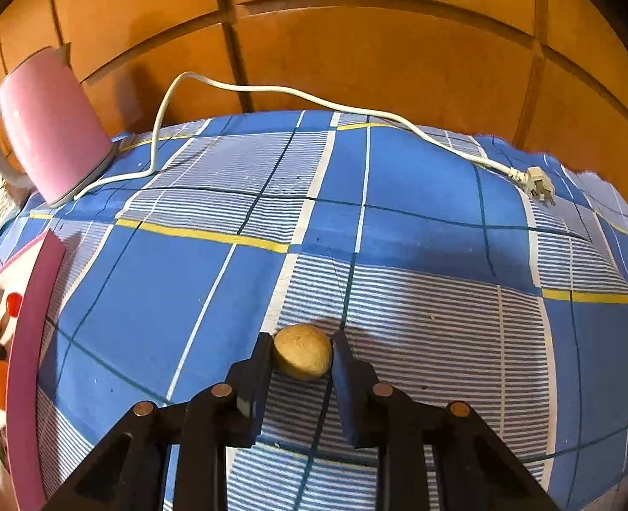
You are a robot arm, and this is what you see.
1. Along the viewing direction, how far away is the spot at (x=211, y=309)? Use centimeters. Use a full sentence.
Along the camera's viewing axis, the spot at (x=211, y=309) is 13.5 cm out.
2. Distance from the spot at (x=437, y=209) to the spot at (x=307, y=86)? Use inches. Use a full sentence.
The distance of the spot at (x=307, y=86) from the spot at (x=437, y=209) is about 9.1 in.
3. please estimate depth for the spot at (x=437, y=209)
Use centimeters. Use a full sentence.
Seen from the camera, the spot at (x=437, y=209) lies at a depth of 17.5 cm.
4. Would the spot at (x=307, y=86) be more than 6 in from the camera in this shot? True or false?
True.
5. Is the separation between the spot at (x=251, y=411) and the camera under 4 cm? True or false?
False.
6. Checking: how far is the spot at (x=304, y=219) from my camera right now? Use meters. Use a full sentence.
In this image, the depth of the spot at (x=304, y=219) is roughly 0.175 m.
